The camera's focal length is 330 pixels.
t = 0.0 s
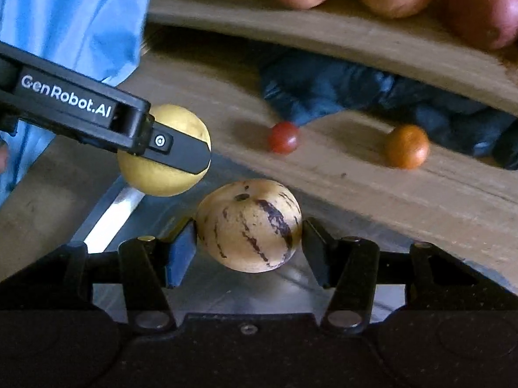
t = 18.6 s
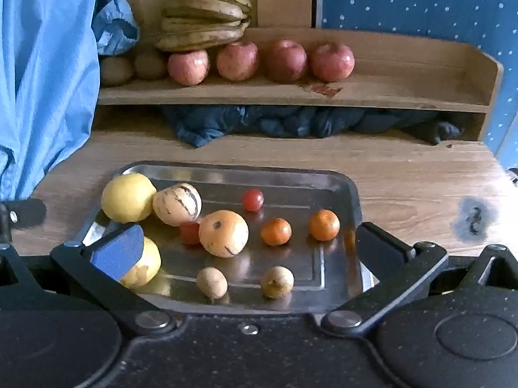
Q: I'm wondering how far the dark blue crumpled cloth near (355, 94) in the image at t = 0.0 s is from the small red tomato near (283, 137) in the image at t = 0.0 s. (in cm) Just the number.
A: 6.4
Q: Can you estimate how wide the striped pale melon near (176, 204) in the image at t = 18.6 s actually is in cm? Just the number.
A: 5.1
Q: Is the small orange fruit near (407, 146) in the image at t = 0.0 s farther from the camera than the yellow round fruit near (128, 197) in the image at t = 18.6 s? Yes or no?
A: no
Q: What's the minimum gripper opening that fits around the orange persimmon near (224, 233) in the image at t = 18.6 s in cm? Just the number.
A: 4.8
